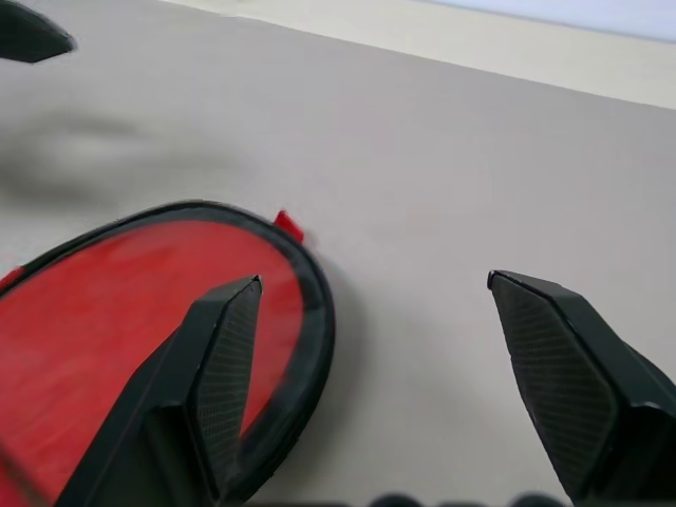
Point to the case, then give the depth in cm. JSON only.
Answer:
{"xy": [128, 318], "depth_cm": 21.7}

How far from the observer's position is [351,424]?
0.182 meters

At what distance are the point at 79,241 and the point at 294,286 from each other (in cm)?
14.0

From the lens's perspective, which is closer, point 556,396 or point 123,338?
point 556,396

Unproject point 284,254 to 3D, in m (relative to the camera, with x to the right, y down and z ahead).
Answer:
(-0.027, 0.000, 0.231)

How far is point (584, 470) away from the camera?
2.64 inches

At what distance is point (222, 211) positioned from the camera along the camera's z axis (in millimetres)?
257

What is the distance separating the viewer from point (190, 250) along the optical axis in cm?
24.0

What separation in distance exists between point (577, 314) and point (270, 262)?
0.566 ft

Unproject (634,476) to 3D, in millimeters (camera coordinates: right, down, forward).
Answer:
(45, 33, 61)

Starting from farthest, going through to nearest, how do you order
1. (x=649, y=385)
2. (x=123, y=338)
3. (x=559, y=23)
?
(x=559, y=23) → (x=123, y=338) → (x=649, y=385)

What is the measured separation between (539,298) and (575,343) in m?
0.013

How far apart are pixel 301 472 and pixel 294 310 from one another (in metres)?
0.072

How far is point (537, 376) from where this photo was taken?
0.081 meters

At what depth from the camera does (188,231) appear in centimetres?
24.9

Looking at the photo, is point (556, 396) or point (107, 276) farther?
point (107, 276)

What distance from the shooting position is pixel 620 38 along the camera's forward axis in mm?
516

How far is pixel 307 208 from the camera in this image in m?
0.284
